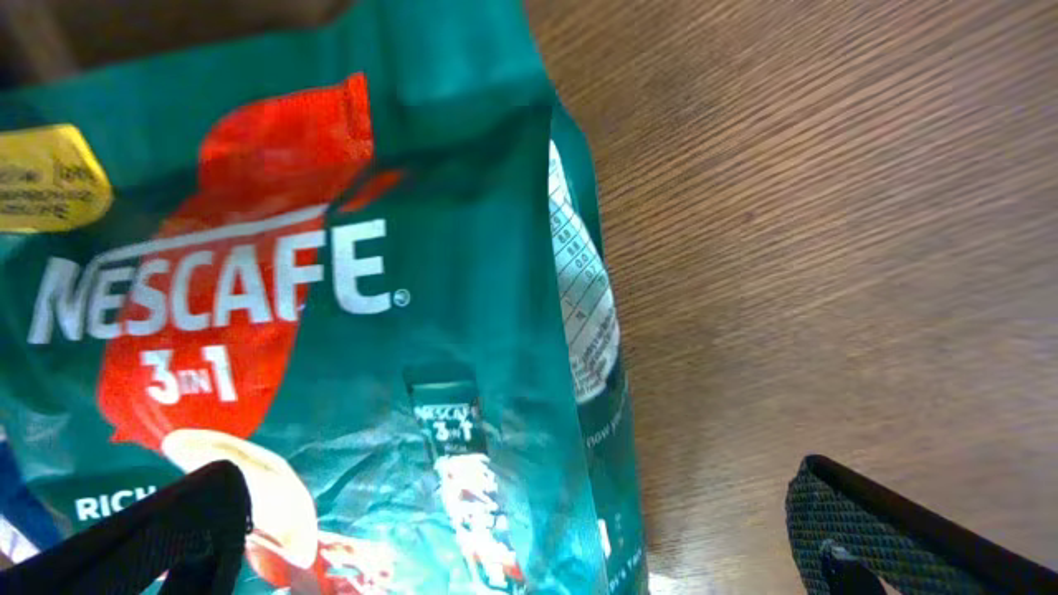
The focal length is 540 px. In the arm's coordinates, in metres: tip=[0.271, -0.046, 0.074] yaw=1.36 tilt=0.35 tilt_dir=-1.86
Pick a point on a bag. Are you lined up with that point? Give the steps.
Bag: at (295, 298)
Spot straight below the gripper: (561, 418)
Error right in the image ≈ -0.066 m
Error up in the image ≈ 0.017 m
Image right, in the arm's axes = (cos(yaw), sin(yaw)) = (cos(1.36), sin(1.36)) = (0.209, 0.978)
Image up, in the arm's axes = (-sin(yaw), cos(yaw)) = (-0.978, 0.209)
Move = error right × image right + error up × image up = -0.066 × (0.209, 0.978) + 0.017 × (-0.978, 0.209) = (-0.030, -0.061) m
New position = tip + move = (0.271, -0.046) + (-0.030, -0.061) = (0.241, -0.107) m
Distance to move = √((-0.030)² + (-0.061)²) = 0.068 m
Lined up (within 0.02 m)? 0.068 ≥ 0.02, so no
